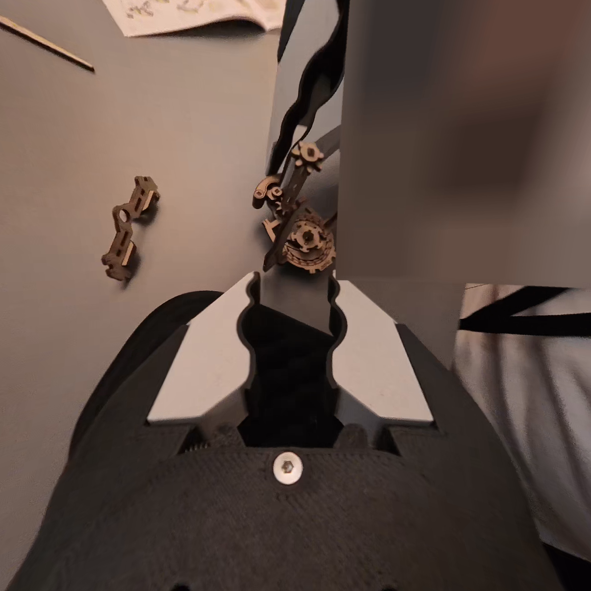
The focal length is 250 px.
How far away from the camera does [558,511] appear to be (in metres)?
0.170

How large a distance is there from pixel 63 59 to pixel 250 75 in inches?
6.08

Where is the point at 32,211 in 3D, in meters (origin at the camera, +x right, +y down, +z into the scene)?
(-0.166, -0.053, 0.157)

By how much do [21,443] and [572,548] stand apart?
1.175 ft

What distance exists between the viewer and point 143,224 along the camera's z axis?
172mm

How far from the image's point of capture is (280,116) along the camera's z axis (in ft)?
0.521

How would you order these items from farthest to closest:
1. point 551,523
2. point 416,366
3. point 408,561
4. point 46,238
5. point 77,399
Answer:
point 551,523 > point 46,238 > point 77,399 > point 416,366 > point 408,561

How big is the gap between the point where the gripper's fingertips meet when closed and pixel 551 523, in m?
0.265

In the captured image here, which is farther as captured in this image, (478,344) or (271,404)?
(478,344)

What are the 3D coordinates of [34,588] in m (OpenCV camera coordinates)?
(-0.042, 0.047, 0.040)

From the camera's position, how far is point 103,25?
0.224 meters

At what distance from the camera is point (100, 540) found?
1.63 inches

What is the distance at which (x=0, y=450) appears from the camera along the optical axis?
11.8 centimetres

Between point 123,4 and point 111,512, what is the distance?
15.46 inches

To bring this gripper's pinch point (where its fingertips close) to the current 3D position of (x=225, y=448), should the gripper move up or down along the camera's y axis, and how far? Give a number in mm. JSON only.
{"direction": "down", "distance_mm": 47}

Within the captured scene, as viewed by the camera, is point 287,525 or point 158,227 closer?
point 287,525

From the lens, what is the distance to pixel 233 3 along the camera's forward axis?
262 millimetres

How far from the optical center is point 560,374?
0.162 metres

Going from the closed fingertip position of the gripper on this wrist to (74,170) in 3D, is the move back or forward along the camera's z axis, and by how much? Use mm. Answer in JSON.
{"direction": "forward", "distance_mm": 20}

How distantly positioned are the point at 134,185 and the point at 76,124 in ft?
0.218

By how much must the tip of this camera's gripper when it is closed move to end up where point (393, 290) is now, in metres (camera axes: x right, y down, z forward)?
(0.082, 0.010, 0.053)

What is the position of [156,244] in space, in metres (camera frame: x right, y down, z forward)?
(-0.095, -0.035, 0.170)

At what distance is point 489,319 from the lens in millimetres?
209

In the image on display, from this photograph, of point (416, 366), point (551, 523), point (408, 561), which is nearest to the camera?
point (408, 561)

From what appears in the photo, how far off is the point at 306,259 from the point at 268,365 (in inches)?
3.08

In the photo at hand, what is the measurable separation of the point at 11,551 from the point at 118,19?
389 mm

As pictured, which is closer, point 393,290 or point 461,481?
point 461,481
